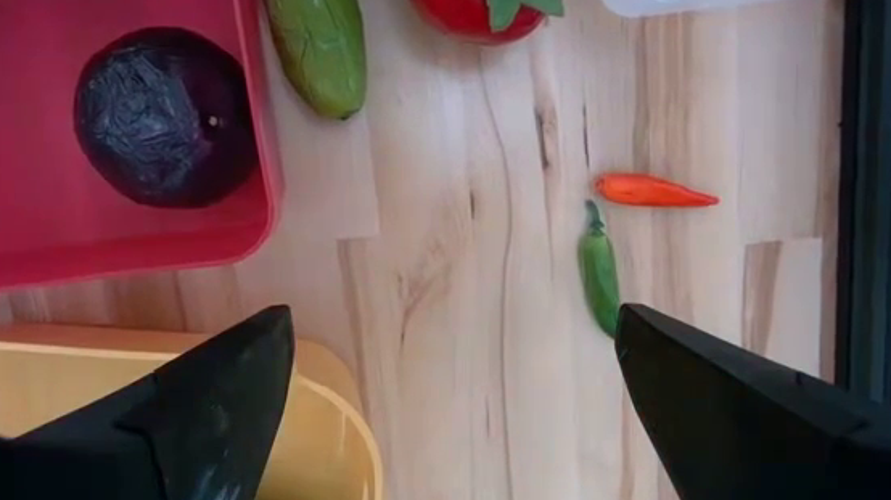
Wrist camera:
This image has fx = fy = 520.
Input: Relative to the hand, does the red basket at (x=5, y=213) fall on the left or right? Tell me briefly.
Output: Pretty sure it's left.
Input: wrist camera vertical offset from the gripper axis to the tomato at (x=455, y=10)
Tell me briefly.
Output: You need 67 millimeters up.
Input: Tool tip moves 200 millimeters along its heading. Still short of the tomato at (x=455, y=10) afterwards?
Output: no
